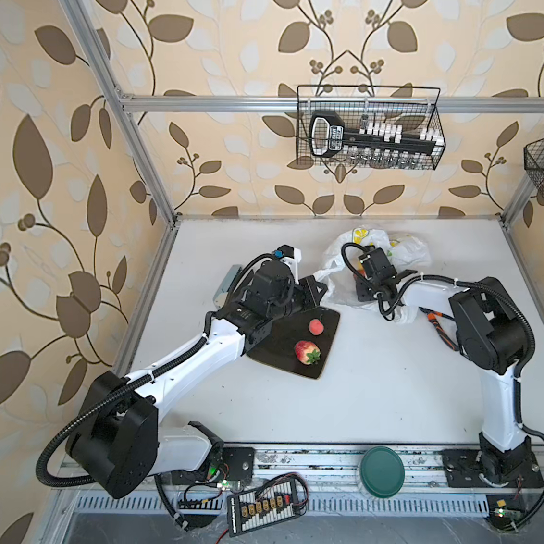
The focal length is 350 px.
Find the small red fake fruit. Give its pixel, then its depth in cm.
(315, 326), 92.8 cm
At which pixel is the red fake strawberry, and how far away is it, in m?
(308, 353), 0.862 m
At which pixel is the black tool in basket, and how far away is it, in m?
(329, 135), 0.858 m
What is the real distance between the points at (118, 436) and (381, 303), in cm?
51.7
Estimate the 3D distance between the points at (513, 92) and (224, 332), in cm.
93.4
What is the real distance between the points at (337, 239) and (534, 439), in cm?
56.8
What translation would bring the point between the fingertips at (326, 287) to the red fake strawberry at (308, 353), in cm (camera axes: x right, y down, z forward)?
-4.3, 16.4, 4.2
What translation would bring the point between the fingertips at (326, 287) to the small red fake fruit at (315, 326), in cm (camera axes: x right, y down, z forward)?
-2.5, 11.3, 10.9
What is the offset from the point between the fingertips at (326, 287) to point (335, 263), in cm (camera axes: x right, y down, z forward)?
2.2, -5.6, 3.4
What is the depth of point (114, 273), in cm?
95.8
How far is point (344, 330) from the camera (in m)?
0.97
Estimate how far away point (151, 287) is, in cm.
111.4
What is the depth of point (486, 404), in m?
0.63
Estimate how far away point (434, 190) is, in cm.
118.3
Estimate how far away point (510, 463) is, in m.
0.64
